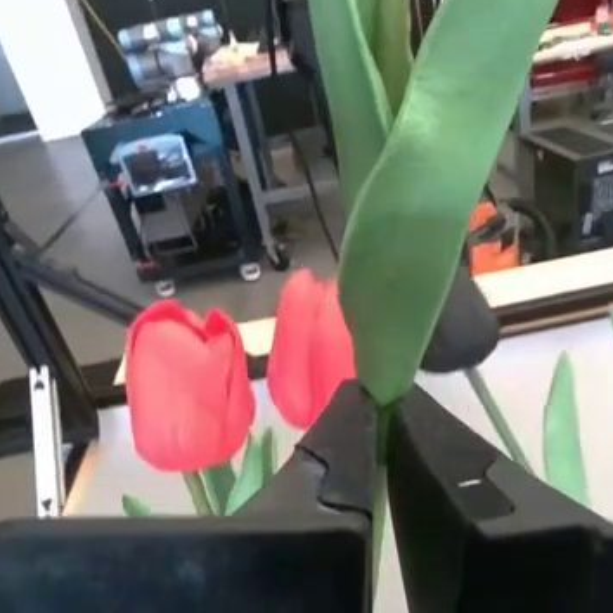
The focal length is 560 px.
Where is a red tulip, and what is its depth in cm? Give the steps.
Position in the image: (189, 395)
Edges: (176, 302), (201, 468)
Apparent size = √((201 - 176)² + (468 - 302)²) = 168 px
Actual size ≈ 4.6 cm
Distance = focal length · actual size / apparent size = 560 · 4.6 / 168 = 15.3 cm
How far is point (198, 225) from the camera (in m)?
2.822
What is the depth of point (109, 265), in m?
3.148
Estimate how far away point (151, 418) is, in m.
0.148
